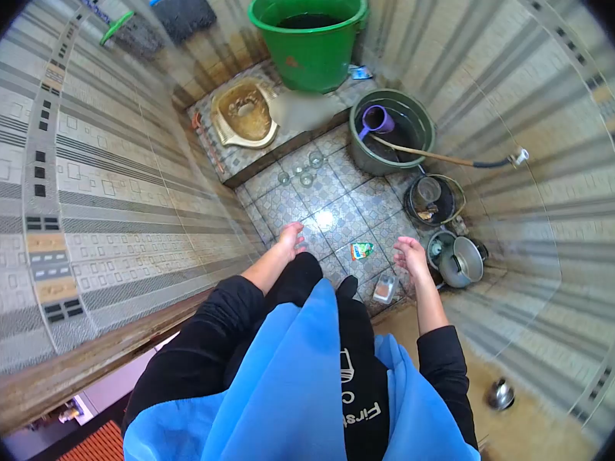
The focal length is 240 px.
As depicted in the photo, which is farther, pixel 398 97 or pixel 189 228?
pixel 398 97

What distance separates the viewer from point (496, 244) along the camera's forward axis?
37.53 inches

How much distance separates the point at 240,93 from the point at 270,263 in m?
1.255

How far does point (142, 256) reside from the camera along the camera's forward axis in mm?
399

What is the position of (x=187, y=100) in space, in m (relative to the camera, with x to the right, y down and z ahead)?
(-0.758, -0.834, 1.198)

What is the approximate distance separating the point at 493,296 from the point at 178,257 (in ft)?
4.162

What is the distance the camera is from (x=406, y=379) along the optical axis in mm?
228

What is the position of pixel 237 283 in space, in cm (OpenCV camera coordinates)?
(-12.7, 9.5, 41.1)

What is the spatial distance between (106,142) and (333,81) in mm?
1113

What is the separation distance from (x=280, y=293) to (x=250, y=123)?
1.065m

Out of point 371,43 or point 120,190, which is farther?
point 371,43

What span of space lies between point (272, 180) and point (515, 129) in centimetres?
128.5

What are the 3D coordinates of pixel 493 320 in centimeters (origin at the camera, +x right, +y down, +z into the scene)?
(76.5, 35.8, 69.1)

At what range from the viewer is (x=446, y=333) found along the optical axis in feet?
1.178

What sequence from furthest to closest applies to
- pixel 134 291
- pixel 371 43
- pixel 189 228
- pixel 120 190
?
pixel 371 43 → pixel 189 228 → pixel 120 190 → pixel 134 291

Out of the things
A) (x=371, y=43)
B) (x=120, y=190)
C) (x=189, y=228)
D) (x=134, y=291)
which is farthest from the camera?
(x=371, y=43)

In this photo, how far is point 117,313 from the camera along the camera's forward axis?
260mm

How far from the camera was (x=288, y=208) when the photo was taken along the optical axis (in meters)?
1.402

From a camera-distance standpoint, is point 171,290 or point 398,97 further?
point 398,97

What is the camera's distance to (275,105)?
1219mm

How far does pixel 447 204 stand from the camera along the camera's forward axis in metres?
1.167

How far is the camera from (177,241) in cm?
55.1

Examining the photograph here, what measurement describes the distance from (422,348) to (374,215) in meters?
1.042
